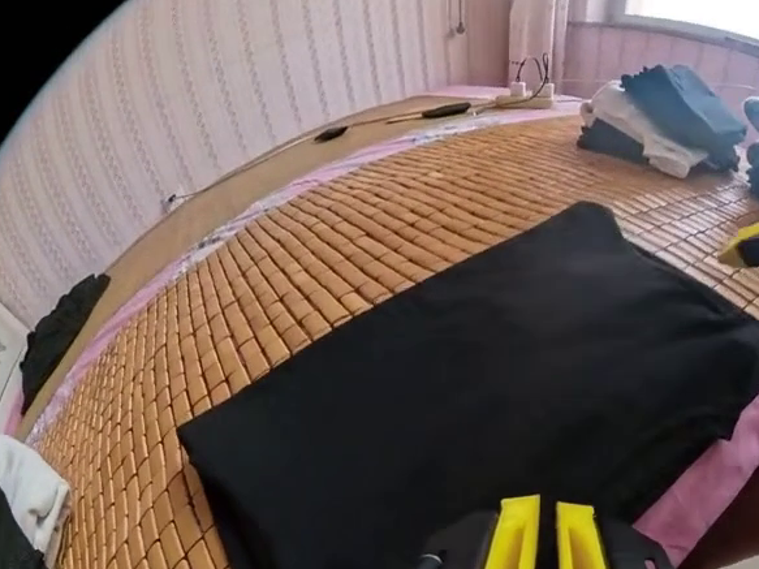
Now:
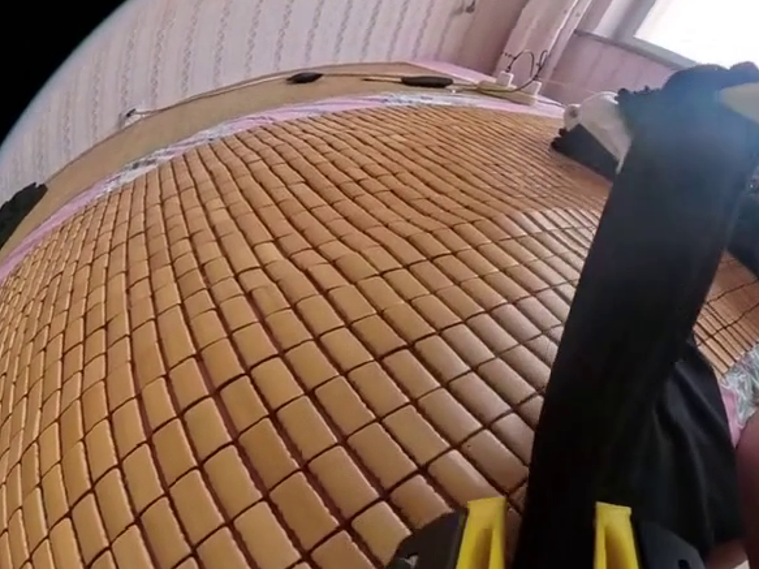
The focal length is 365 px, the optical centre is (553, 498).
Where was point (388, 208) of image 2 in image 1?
[444, 244]
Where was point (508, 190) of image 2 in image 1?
[546, 201]
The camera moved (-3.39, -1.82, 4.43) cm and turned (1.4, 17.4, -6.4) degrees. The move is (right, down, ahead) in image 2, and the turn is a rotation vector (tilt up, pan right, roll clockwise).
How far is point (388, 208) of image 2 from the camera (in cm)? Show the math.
Match in image 1: (444, 244)
Lens distortion: too large to triangulate
Depth ≈ 30.7 cm
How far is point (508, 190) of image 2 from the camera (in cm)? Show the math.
Match in image 1: (546, 201)
Lens distortion: too large to triangulate
Depth ≈ 39.9 cm
